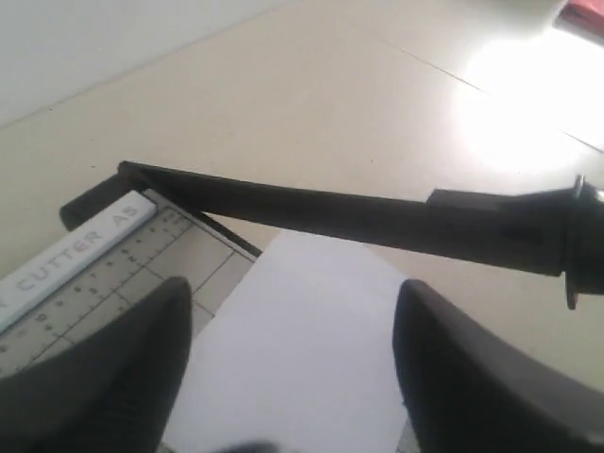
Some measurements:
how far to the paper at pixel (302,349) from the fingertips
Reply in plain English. About 11.7 cm from the paper at pixel (302,349).
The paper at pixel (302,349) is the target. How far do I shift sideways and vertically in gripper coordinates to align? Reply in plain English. Shift 0.1 cm to the left and 7.6 cm down.
